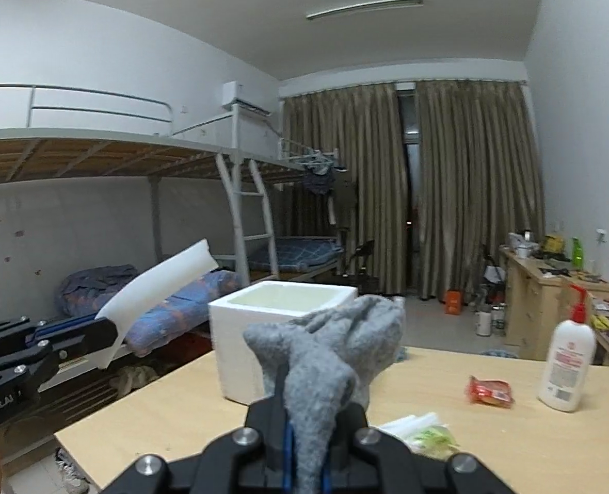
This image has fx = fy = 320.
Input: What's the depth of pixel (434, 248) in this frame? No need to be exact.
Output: Around 3.5 meters.
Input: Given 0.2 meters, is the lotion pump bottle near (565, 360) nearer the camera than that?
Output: No
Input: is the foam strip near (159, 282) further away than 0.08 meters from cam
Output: Yes
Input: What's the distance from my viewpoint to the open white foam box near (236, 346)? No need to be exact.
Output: 0.4 meters, roughly.
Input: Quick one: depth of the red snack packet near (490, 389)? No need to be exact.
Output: I'd say 0.4 meters.
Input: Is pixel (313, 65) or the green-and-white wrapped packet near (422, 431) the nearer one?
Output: The green-and-white wrapped packet near (422, 431) is in front.
